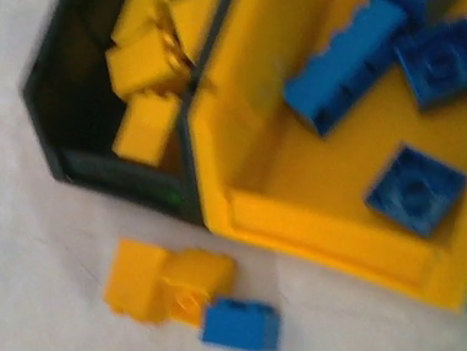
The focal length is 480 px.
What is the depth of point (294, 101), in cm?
23.8
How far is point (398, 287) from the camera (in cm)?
20.0
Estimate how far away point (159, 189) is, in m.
0.264
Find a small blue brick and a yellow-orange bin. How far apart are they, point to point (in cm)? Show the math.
Small blue brick: at (418, 188), depth ≈ 21.3 cm
Yellow-orange bin: at (284, 188), depth ≈ 26.4 cm
Offset in the image plane ≈ 4.8 cm
Depth offset = 26.4 - 21.3 = 5.1 cm
Straight-line distance = √(offset in the image plane² + depth offset²) = √(4.8² + 5.1²) = 7.0 cm
